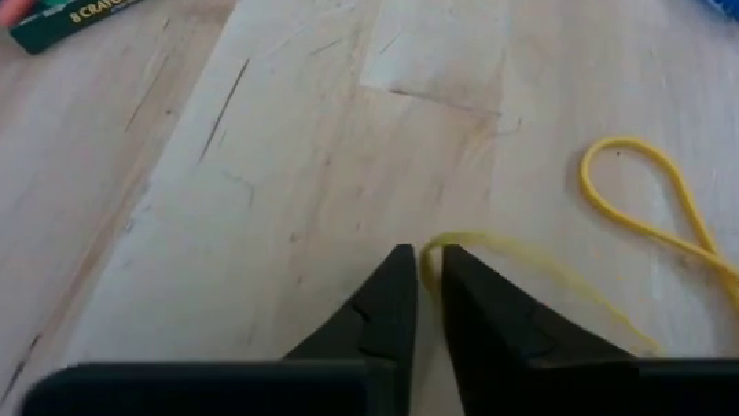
How far away from the viewer does the spot at (118, 242) sit, in centimetres? Round it.
12 centimetres.

Estimate the distance from the camera to the spot at (25, 18). In centimetres, please. Round it.
13 centimetres.

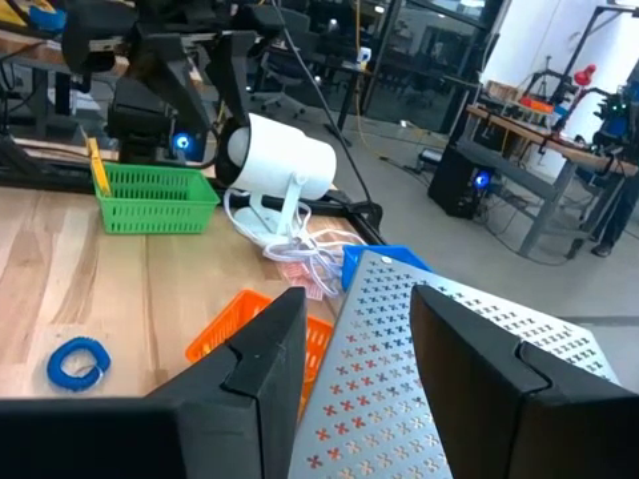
How far away from the viewer does the spot at (41, 119) sit, in centimetres? Round it.
259 centimetres.

Estimate the distance from the camera to the spot at (471, 48). In centimetres, please. Round it.
451 centimetres.

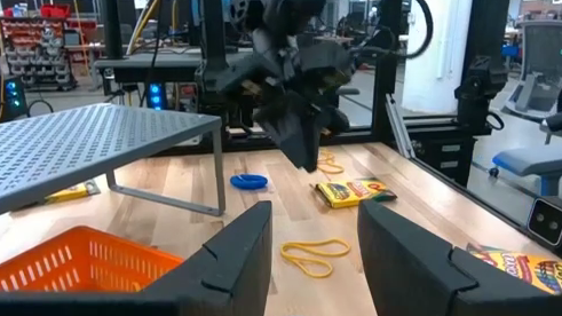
How far away from the viewer does the spot at (332, 175) sit, in centimetres? Round it.
64 centimetres.

Estimate the distance from the camera to the spot at (500, 270). In centimetres, please. Round it.
7 centimetres.

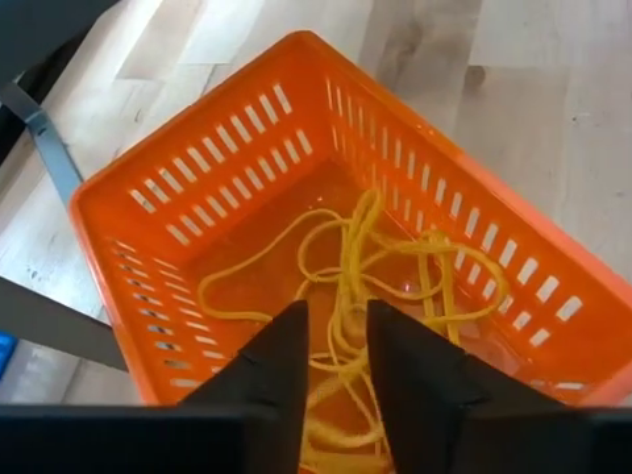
How far away from the viewer does the spot at (576, 38) sit, in centimetres? Round it.
20 centimetres.

Estimate the distance from the camera to the spot at (141, 183). In centimetres, please. Round it.
16 centimetres.

